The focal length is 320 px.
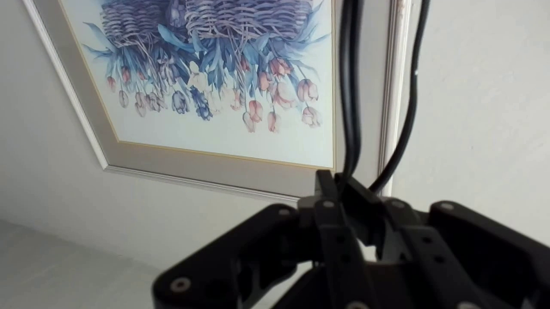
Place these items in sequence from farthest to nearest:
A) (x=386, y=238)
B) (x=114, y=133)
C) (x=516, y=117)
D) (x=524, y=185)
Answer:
(x=114, y=133)
(x=524, y=185)
(x=516, y=117)
(x=386, y=238)

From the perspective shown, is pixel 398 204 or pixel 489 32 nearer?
pixel 398 204

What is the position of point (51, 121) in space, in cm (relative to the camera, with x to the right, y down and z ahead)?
(-72.1, -10.9, 100.8)

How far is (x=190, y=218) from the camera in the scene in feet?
3.29

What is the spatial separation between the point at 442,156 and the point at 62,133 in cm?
109.5

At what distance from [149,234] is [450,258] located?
3.968 feet

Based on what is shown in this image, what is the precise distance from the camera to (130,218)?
1.14m

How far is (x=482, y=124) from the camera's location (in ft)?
1.78

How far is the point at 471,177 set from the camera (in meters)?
0.60

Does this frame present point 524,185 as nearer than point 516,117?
No

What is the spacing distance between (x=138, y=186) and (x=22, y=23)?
20.88 inches

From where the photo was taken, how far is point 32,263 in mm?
1370

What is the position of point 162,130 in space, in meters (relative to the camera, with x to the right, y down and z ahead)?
(-0.302, -0.066, 0.828)

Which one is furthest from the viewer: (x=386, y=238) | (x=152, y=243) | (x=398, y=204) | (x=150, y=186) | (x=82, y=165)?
(x=152, y=243)

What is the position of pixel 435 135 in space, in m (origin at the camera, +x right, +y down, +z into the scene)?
(0.292, -0.037, 0.581)

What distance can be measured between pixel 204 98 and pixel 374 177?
0.41 metres

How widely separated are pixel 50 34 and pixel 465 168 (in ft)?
3.29

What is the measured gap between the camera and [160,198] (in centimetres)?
100.5

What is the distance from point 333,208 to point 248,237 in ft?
0.12

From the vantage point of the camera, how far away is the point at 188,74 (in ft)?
2.31

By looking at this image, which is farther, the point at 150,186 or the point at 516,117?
the point at 150,186

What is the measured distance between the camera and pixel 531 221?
60.3 cm

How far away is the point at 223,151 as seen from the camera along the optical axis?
78.5 centimetres
